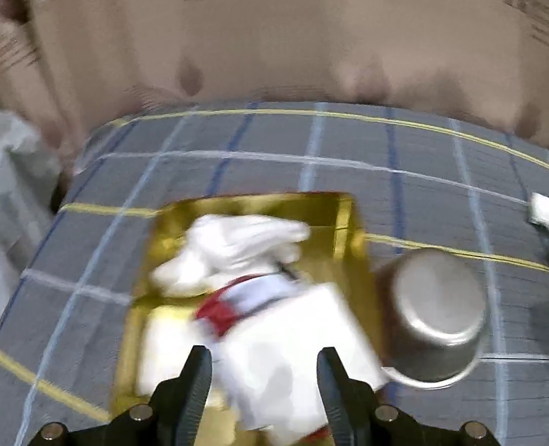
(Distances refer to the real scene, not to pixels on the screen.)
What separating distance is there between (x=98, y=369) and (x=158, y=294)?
9.1 cm

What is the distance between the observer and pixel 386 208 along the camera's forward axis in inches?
12.53

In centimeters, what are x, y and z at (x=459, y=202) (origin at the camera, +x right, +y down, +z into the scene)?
(22.0, -3.2, 32.1)

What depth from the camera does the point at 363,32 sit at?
362 mm

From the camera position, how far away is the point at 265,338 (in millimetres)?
154

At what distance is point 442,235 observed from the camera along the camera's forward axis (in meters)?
0.292

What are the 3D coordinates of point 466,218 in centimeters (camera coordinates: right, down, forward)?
(22.1, -1.3, 30.6)

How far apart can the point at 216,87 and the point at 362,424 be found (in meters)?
0.510

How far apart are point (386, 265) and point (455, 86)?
0.338m

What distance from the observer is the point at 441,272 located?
8.48 inches

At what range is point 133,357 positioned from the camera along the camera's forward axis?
0.627 feet

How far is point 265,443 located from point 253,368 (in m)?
0.087

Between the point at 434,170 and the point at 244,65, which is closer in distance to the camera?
the point at 434,170

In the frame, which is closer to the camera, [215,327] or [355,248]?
[215,327]

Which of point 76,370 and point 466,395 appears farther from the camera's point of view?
point 76,370

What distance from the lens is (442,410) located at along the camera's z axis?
0.180 m

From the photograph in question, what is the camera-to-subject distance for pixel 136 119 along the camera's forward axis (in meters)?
0.502
